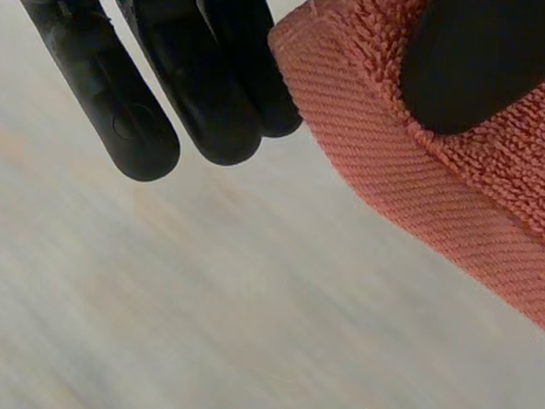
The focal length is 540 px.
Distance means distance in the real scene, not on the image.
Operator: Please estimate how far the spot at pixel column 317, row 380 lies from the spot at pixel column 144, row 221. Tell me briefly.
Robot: It's about 0.217 meters.
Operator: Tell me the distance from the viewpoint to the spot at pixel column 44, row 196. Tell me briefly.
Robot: 0.523 meters from the camera.
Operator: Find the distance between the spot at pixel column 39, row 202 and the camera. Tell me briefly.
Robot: Roughly 0.523 meters from the viewpoint.
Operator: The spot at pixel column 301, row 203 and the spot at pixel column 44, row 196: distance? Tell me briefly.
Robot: Roughly 0.246 meters.
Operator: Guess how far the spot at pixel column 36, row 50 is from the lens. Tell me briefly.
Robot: The depth is 0.539 meters.
